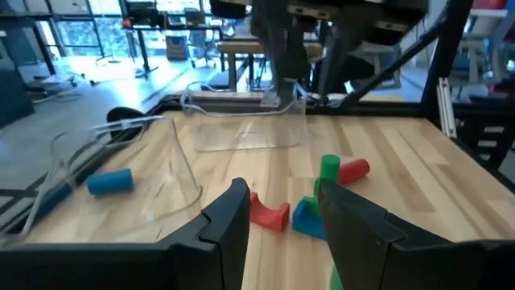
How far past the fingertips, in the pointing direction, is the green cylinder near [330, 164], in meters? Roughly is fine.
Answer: about 0.26 meters
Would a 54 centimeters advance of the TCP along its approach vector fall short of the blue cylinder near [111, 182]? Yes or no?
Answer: no
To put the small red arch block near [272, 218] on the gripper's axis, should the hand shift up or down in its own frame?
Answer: down
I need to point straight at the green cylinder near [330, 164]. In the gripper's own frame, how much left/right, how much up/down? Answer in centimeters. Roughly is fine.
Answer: 9 centimeters to the right, then 10 centimeters down
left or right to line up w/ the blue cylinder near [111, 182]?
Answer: left
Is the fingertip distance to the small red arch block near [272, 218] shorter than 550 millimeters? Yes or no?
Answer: yes
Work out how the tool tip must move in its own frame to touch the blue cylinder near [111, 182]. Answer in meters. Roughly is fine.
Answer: 0.25 meters to the left, then 0.14 meters down, then 0.27 meters forward
